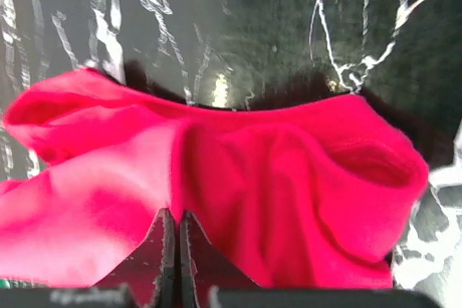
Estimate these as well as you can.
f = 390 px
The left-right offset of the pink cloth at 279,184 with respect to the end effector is 4.4 cm to the right.
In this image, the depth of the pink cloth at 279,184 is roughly 17.3 cm.
